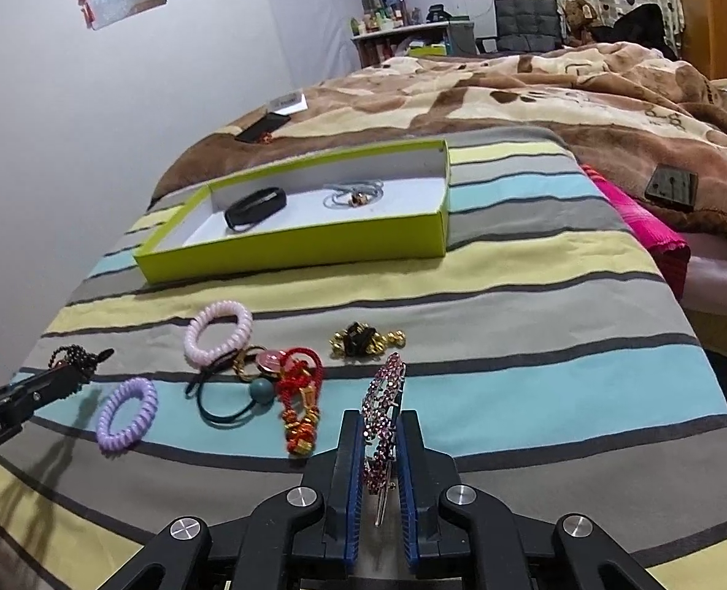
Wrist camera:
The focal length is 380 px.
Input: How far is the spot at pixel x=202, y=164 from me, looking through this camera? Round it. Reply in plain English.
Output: The distance between the lens and the spot at pixel x=202, y=164 is 83 centimetres.
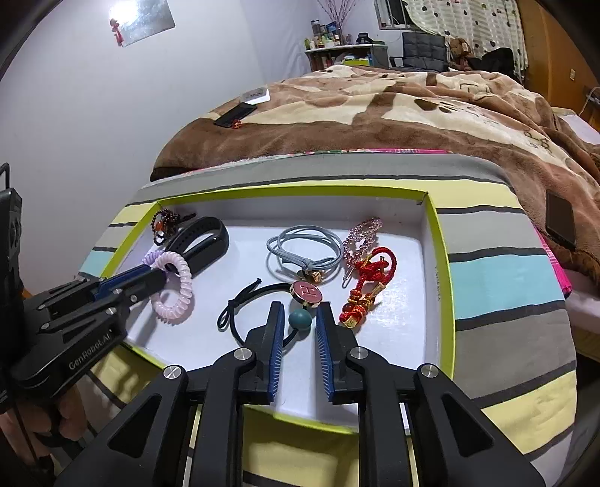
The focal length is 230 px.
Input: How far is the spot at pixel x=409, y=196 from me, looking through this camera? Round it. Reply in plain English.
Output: The distance between the lens and the spot at pixel x=409, y=196 is 15 centimetres.
